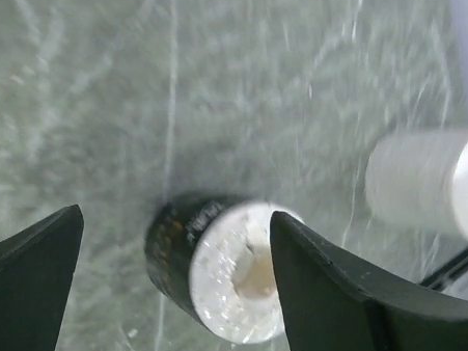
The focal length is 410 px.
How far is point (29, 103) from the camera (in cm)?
30.4
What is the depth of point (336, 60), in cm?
43.6
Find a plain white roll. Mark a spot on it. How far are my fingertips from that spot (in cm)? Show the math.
Where the fingertips would meet: at (174, 218), depth ~ 14.9 cm
Plain white roll: at (444, 182), depth ~ 37.9 cm
Forward = object depth - fingertip depth = 37.9 - 14.9 = 23.0 cm
Right of the fingertips ~ 24.5 cm
Down from the fingertips ~ -0.6 cm
Distance = sqrt(forward**2 + right**2 + down**2) = sqrt(23.0**2 + 24.5**2 + (-0.6)**2) = 33.6 cm
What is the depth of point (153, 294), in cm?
35.6
